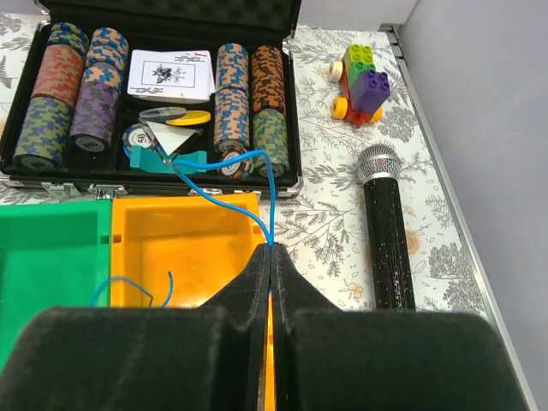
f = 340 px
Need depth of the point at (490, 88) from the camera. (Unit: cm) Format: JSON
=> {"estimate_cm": 40.8}
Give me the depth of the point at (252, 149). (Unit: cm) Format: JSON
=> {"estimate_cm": 37.4}
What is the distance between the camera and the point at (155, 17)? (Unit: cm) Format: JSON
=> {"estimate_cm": 40.3}
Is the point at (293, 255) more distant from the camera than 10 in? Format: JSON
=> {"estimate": true}
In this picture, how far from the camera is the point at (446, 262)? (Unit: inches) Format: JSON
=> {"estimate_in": 15.7}
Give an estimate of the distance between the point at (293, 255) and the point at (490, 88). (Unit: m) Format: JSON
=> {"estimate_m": 0.318}
